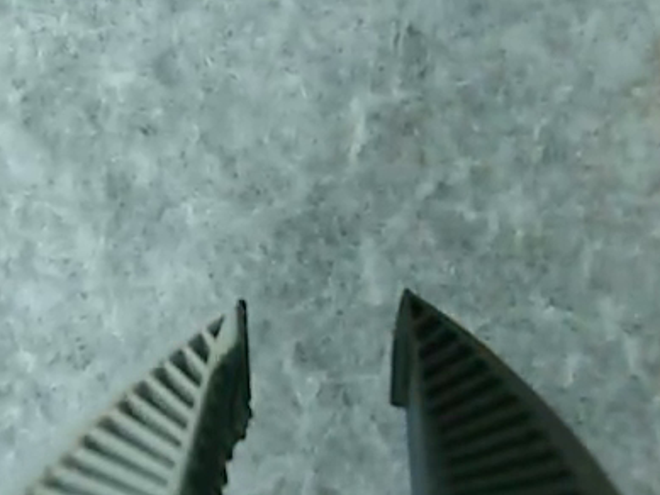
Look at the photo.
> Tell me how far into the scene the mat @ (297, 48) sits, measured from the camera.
15.7 cm
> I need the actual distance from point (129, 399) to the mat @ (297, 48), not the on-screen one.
8.5 cm
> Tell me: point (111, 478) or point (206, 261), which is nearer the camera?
point (111, 478)
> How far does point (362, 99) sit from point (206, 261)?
4.6 cm
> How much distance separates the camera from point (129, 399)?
10.2 cm
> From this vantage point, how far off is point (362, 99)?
15.7 cm
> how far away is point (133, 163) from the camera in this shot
15.5 cm
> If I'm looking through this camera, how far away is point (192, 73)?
15.6 cm
